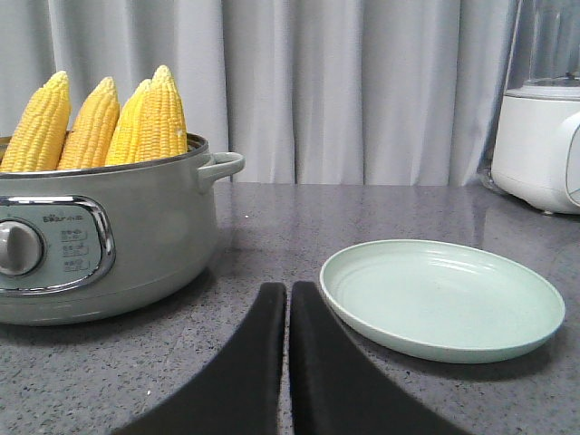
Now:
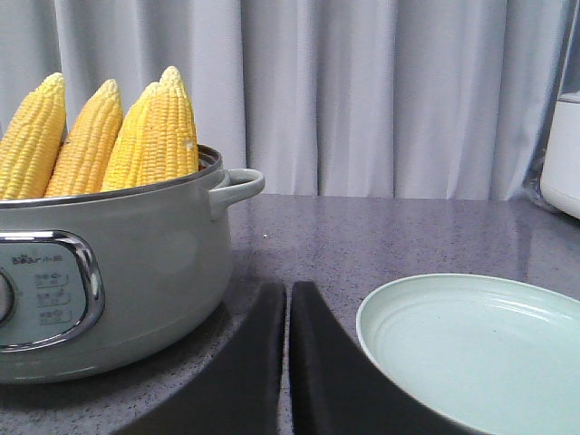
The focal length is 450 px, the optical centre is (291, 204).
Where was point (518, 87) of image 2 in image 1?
[472, 84]
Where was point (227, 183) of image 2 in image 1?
[213, 163]
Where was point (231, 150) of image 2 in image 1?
[215, 142]
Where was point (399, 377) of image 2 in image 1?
[352, 314]
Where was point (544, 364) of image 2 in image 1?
[469, 304]
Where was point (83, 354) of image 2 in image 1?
[98, 297]
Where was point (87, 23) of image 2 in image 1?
[79, 26]
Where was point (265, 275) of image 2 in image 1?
[246, 247]
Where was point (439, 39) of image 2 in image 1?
[401, 41]
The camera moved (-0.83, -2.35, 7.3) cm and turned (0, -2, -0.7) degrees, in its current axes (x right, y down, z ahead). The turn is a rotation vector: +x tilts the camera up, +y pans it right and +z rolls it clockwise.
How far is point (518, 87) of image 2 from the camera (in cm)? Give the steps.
Same point in image 1: (472, 84)
Lens distortion: small
With the camera's turn undone = (472, 84) rotated by (0, 2, 0.7) degrees = (492, 85)
Disparity in x = 492 − 518 = -26 px
Pixels from centre = 492 − 291 = 201 px
Depth = (focal length × move right − pixels from centre × move ahead) / disparity = (450 × (-0.83) − 201 × 7.3) / (-26) = (-373.5 − 1467.3) / (-26) = -1840.8 / (-26) = 70.8 cm
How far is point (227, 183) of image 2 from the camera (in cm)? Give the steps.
Same point in image 1: (213, 163)
Lens distortion: small
With the camera's turn undone = (213, 163) rotated by (0, 2, 0.7) degrees = (230, 162)
Disparity in y = 162 − 183 = -21 px
Pixels from centre = 162 − 204 = -42 px
Depth = (focal length × move down − pixels from centre × move ahead) / disparity = (450 × (-2.35) − (-42) × 7.3) / (-21) = (-1057.5 − (-306.6)) / (-21) = -750.9 / (-21) = 35.8 cm
